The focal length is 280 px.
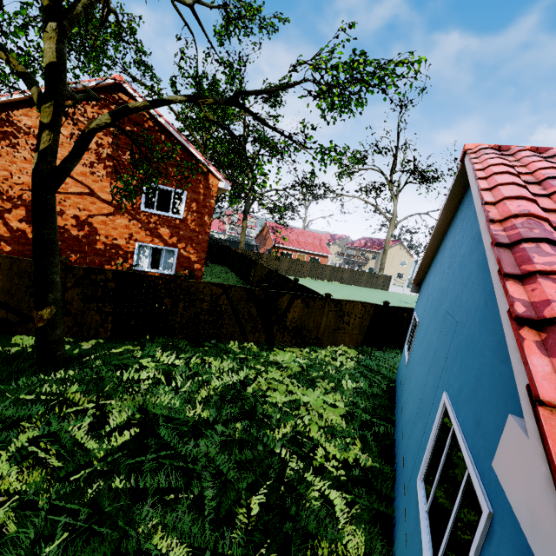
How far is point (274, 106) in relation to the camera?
30.3 meters

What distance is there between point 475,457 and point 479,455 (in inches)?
2.9

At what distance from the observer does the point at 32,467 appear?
4.66 m

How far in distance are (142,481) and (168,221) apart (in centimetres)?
1192

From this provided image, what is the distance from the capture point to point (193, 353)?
9.48m

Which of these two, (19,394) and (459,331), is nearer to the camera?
(459,331)

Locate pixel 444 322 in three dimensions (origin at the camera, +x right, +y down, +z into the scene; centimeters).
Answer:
(298, 80, 498)

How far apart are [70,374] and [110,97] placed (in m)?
12.1

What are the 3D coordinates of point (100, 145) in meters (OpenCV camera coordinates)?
(-8.13, -6.06, 12.72)

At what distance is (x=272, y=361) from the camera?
33.9 feet

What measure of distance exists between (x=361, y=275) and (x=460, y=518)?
40913 millimetres

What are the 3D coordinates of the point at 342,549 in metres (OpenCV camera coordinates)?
(1.02, 4.30, 4.40)

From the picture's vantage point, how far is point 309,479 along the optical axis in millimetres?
5375

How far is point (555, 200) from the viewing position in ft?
9.75

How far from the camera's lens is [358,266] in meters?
67.6

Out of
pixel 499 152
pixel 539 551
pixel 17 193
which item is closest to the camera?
pixel 539 551

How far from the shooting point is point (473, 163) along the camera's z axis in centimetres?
438

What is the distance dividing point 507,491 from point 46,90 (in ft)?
29.8

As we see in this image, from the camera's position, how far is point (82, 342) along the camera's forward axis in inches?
352

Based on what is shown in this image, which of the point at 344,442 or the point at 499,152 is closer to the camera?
the point at 499,152

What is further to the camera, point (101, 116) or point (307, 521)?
point (101, 116)

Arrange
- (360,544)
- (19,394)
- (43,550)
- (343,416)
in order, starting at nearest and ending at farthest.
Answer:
(43,550)
(360,544)
(19,394)
(343,416)

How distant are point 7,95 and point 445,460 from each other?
695 inches
